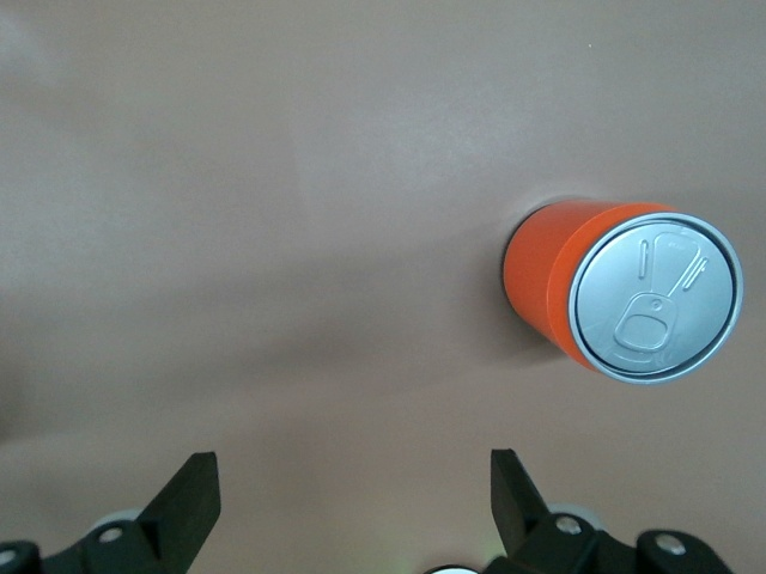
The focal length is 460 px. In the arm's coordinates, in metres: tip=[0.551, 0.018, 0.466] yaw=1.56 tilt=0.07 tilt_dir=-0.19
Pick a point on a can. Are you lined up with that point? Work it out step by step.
Can: at (634, 286)
Where the gripper would land: (378, 268)
Offset right in the image ≈ 0.240 m
Offset up in the image ≈ 0.010 m (as if seen from straight overhead; perspective puts the point's pixel below the landing spot)
Image right, in the arm's axes = (cos(yaw), sin(yaw)) = (cos(1.56), sin(1.56)) = (0.011, 1.000)
Image up, in the arm's axes = (-sin(yaw), cos(yaw)) = (-1.000, 0.011)
Move = offset right * image right + offset up * image up = 0.240 * (0.011, 1.000) + 0.010 * (-1.000, 0.011) = (-0.007, 0.240) m
Goal = tip + move = (0.551, 0.018) + (-0.007, 0.240) = (0.544, 0.258) m
Length of the move = sqrt((-0.007)^2 + 0.240^2) = 0.240 m
Lined up (within 0.02 m)? 0.240 >= 0.02, so no
